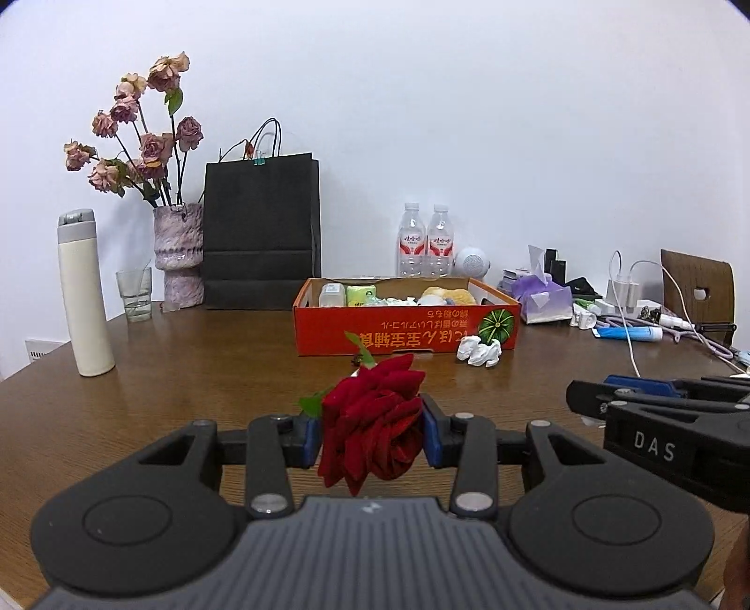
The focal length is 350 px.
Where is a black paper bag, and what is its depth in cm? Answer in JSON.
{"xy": [261, 210], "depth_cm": 67.1}
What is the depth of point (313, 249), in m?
0.689
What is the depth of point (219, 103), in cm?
69.7
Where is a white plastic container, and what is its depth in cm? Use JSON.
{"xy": [76, 253], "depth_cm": 32.3}
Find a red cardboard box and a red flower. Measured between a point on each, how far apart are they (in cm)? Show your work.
Red cardboard box: at (384, 329), depth ≈ 46.9 cm
Red flower: at (371, 414), depth ≈ 11.9 cm
Difference across the image ≈ 2.2 cm
Depth difference = 46.9 − 11.9 = 35.0 cm
Distance = √(difference across the image² + depth difference²) = √(2.2² + 35.0²) = 35.1 cm
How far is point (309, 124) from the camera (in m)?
0.724
